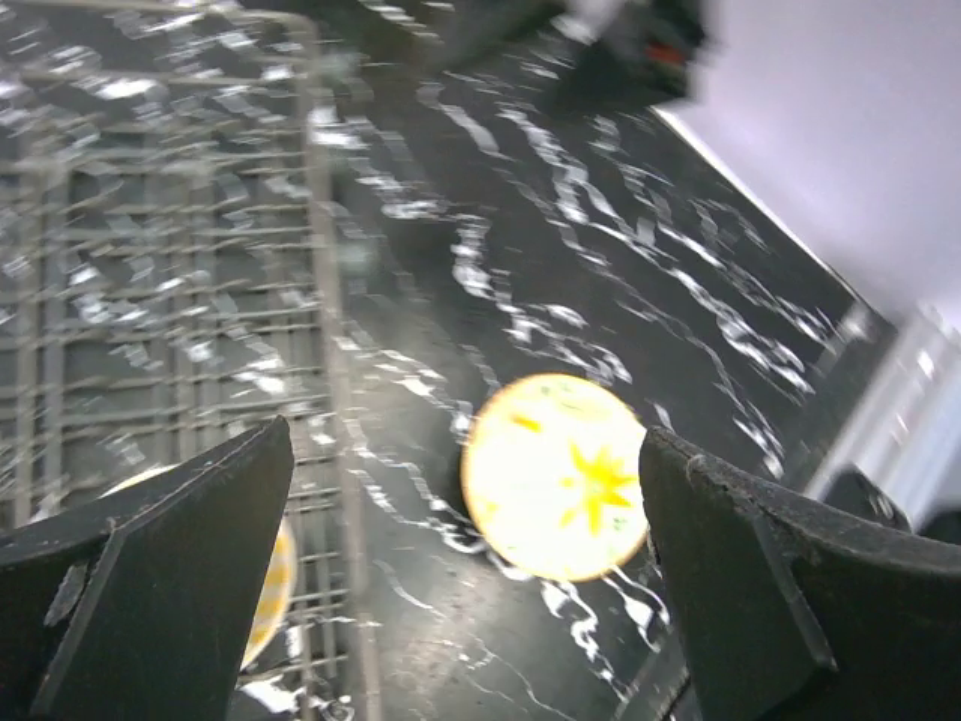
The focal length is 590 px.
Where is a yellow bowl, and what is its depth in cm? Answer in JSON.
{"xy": [548, 466], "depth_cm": 39.5}
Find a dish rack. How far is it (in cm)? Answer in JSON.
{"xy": [171, 296], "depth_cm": 37.1}
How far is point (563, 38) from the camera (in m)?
0.516
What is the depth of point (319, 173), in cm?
42.1
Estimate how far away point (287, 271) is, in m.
0.396
